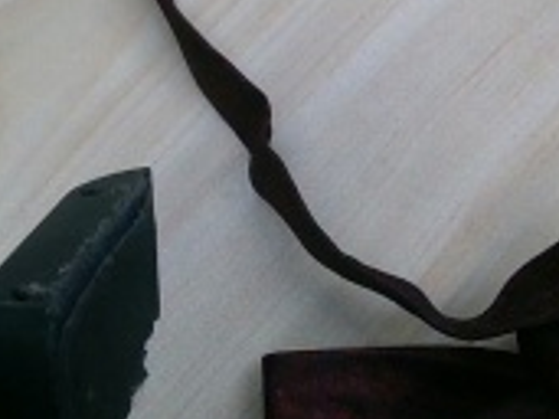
- depth at the surface at (165, 93): 15.9 centimeters
- direct distance the surface at (318, 86)–the surface at (371, 227): 3.5 centimeters
- the surface at (361, 322) depth: 13.6 centimeters
- the surface at (341, 119) camera distance: 15.2 centimeters
- lens-to-surface at (371, 227) distance: 14.3 centimeters
